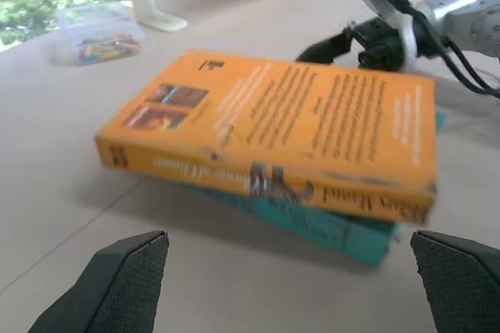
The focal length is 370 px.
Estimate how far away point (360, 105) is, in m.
0.279
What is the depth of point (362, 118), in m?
0.265
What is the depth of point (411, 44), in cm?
35.7
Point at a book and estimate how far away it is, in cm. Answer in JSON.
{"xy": [332, 137], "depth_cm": 25.1}
